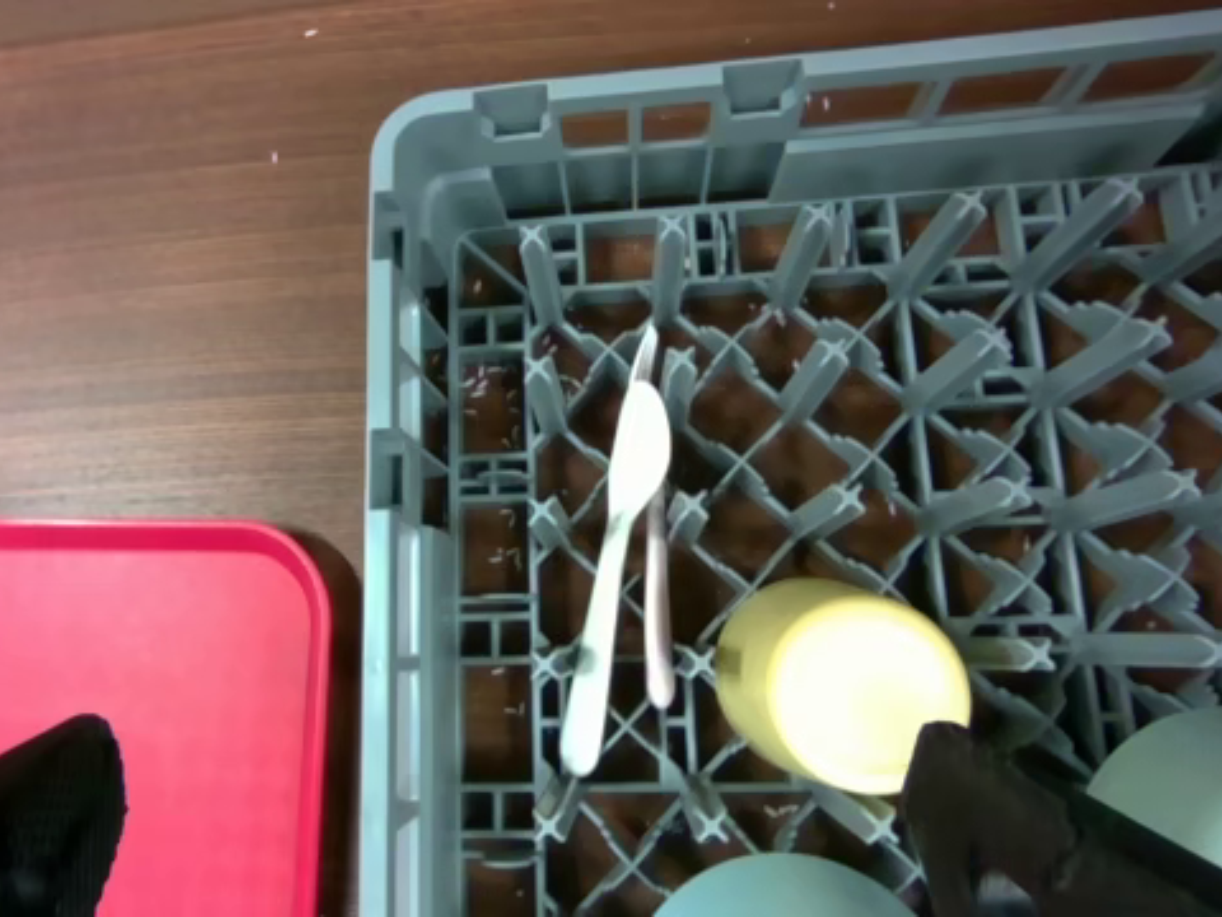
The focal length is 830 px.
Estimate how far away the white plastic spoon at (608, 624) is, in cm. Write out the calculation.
Actual span: about 15.4 cm
Opposite edges: (580, 775), (653, 387)
Span in pixels = sqrt((653 - 580)^2 + (775 - 387)^2) = 395 px
Distance from the camera = focal length * actual span / span in pixels = 830 * 15.4 / 395 = 32.4 cm
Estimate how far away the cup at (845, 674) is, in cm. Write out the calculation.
Actual span: about 5.6 cm
Opposite edges: (812, 775), (872, 594)
Span in pixels = sqrt((872 - 812)^2 + (775 - 594)^2) = 191 px
Distance from the camera = focal length * actual span / span in pixels = 830 * 5.6 / 191 = 24.3 cm
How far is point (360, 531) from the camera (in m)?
0.391
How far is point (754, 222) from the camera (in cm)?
38.6
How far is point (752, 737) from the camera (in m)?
0.285
